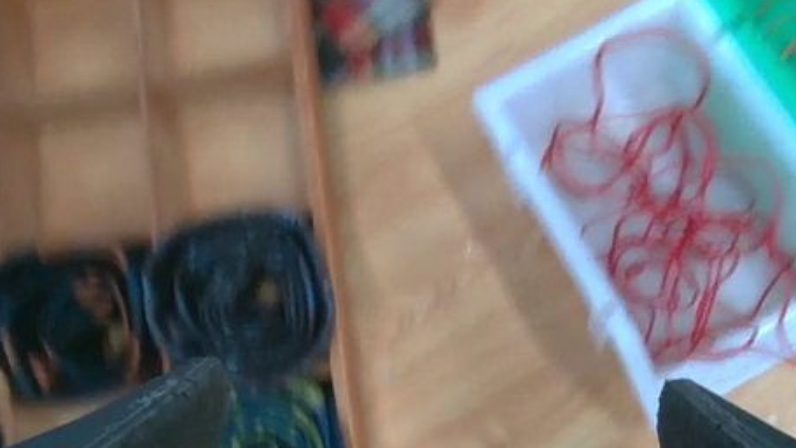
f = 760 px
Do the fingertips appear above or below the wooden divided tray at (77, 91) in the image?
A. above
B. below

B

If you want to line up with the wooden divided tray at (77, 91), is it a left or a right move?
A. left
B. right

A

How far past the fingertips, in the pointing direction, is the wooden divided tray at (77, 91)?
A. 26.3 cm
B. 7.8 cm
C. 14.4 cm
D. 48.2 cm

A

